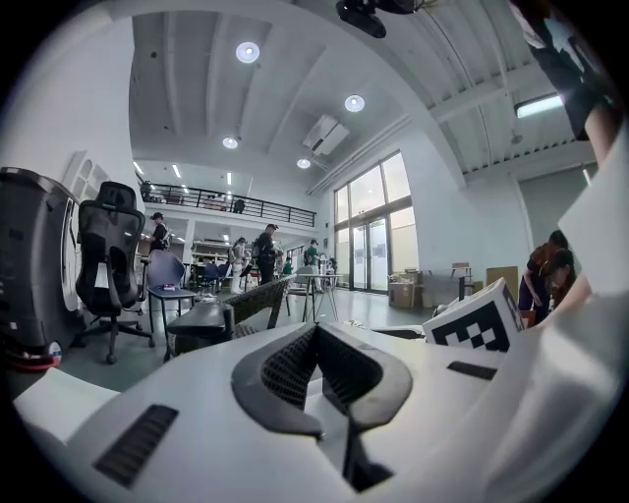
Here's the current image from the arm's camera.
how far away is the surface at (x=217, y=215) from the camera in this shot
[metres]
4.81 m
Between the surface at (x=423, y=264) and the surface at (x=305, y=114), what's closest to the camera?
the surface at (x=423, y=264)
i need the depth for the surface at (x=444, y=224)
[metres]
2.49 m
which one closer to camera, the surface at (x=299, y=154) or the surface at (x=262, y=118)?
the surface at (x=262, y=118)
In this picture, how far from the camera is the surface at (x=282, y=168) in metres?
6.19 m
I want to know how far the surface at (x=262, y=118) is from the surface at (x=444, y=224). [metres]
6.41 m
